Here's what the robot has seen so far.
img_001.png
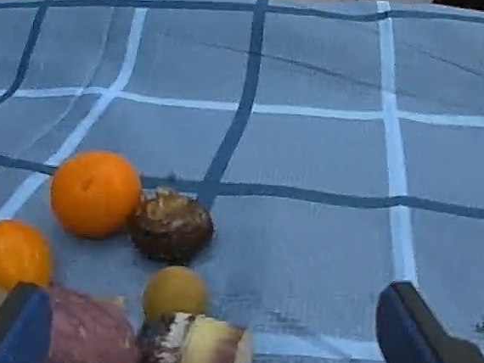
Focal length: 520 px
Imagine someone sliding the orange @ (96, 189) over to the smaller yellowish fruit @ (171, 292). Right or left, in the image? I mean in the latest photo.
right
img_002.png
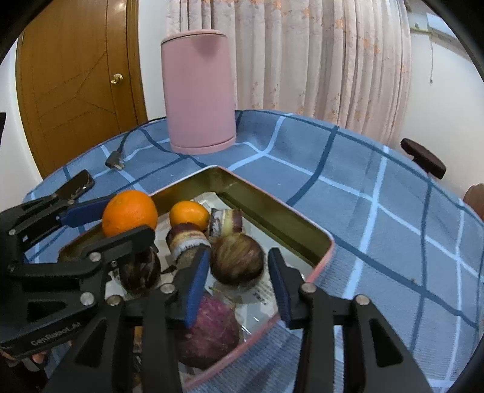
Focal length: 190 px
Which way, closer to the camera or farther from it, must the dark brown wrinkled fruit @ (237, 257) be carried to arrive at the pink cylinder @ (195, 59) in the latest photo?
farther
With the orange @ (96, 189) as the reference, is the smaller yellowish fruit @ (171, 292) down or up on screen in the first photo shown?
down
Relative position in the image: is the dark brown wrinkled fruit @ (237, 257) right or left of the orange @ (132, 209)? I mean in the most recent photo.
right
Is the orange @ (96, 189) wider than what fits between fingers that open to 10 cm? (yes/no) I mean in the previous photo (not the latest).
no
